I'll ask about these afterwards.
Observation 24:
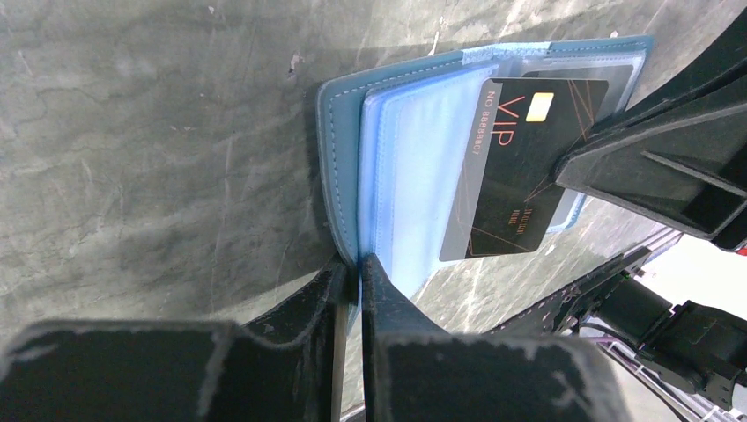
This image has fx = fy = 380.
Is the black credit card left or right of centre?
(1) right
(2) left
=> (1) right
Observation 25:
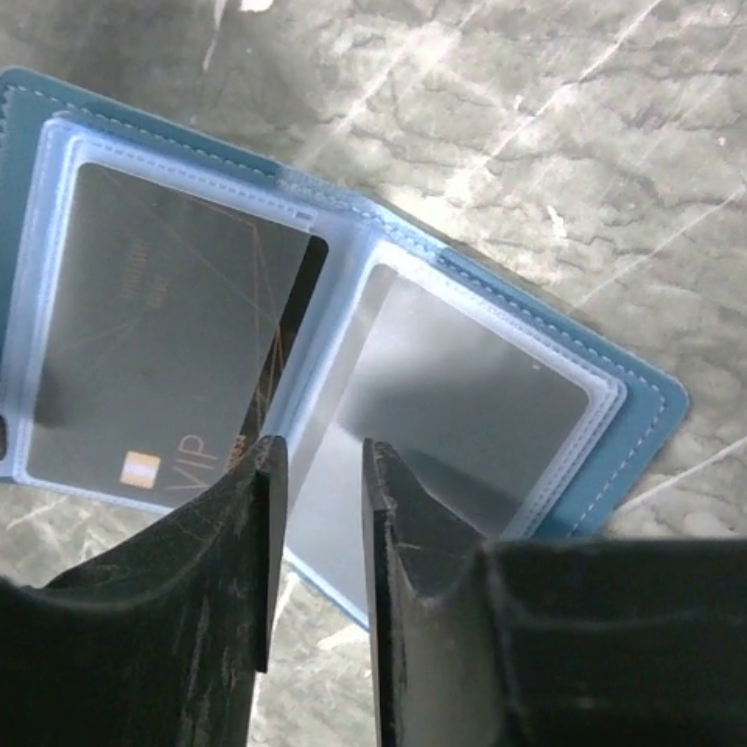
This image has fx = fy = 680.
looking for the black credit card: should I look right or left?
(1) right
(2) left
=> (2) left
